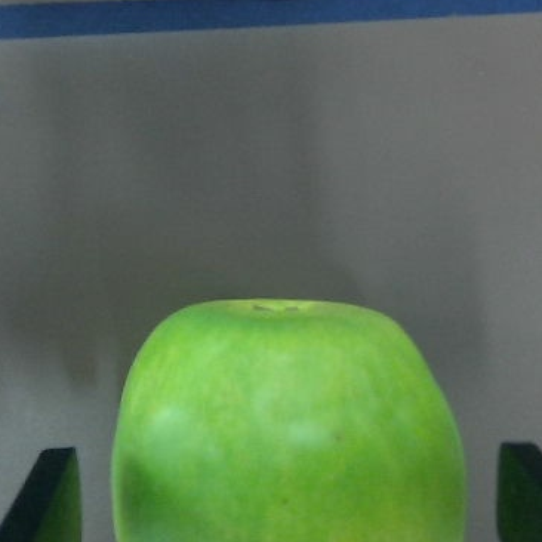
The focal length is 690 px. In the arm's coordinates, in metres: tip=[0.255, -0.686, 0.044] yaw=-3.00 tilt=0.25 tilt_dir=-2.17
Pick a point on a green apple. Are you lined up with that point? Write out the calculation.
Green apple: pixel (288, 437)
Spot straight below the gripper: (283, 460)
Offset right in the picture ≈ -0.003 m
Offset up in the picture ≈ 0.009 m
Picture right, in the arm's axes = (cos(yaw), sin(yaw)) = (cos(-3.00), sin(-3.00)) = (-0.990, -0.141)
Picture up, in the arm's axes = (-sin(yaw), cos(yaw)) = (0.141, -0.990)
Move = offset right × picture right + offset up × picture up = -0.003 × (-0.990, -0.141) + 0.009 × (0.141, -0.990) = (0.004, -0.008) m
New position = tip + move = (0.255, -0.686) + (0.004, -0.008) = (0.259, -0.694) m
Distance to move = √(0.004² + (-0.008)²) = 0.009 m
Lined up (within 0.02 m)? 0.009 < 0.02, so yes
